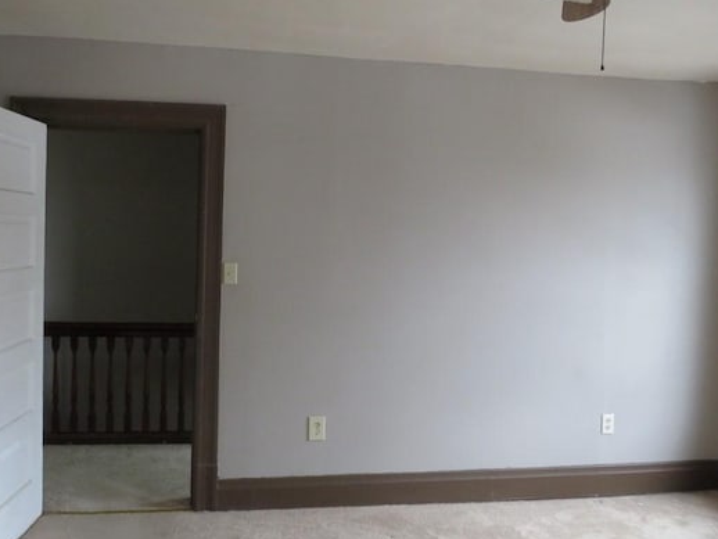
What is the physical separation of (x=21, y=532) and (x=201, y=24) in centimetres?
234

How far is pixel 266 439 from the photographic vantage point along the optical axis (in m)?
2.94

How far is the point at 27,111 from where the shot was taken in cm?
271

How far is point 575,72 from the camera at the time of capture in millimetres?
3044

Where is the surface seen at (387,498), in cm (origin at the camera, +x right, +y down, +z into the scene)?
(14, 115, 302)

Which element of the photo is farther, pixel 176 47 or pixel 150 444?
pixel 150 444

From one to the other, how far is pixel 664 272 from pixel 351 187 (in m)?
1.76

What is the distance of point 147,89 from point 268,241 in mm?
911

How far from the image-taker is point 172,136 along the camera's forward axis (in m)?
4.23

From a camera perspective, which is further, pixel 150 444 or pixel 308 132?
pixel 150 444

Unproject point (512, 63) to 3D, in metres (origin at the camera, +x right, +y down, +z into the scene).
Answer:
(0.76, -1.02, 2.92)

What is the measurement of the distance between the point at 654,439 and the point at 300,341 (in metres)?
2.02

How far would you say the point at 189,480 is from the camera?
3288mm

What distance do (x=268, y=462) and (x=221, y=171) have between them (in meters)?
1.44

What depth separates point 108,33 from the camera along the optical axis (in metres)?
2.65

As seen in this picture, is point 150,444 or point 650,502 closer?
point 650,502

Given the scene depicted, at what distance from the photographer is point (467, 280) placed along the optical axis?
3039 mm

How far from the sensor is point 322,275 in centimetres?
293

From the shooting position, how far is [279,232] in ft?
9.47

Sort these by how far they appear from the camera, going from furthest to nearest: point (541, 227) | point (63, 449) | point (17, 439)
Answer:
point (63, 449) → point (541, 227) → point (17, 439)

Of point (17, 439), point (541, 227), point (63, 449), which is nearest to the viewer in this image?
point (17, 439)

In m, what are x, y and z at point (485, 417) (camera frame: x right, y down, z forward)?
(0.66, 0.77, 3.10)

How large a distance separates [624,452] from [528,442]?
55 cm
